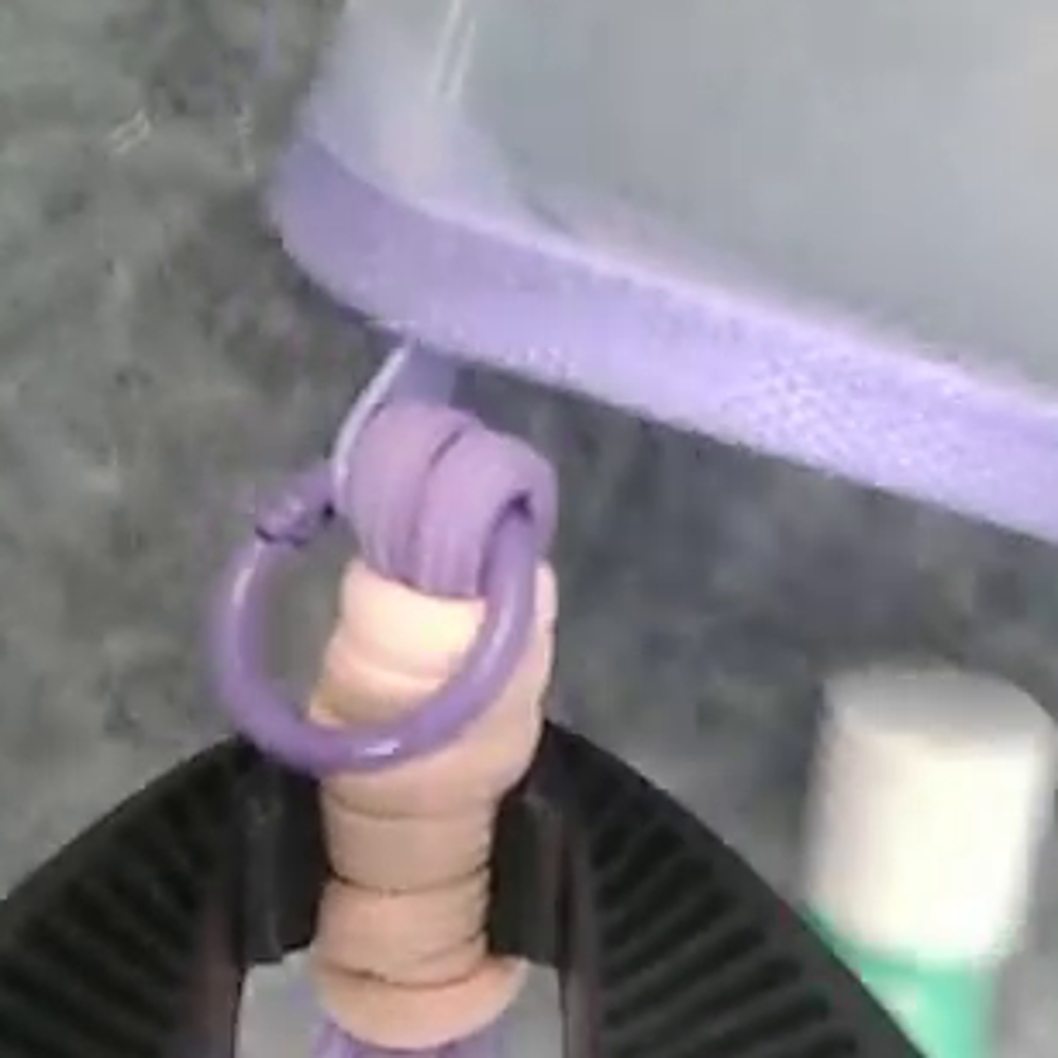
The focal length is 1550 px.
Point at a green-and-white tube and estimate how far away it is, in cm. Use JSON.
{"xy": [925, 859], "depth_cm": 13.7}
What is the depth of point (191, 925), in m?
0.10
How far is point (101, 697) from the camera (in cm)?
14.9
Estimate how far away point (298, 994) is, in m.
0.16
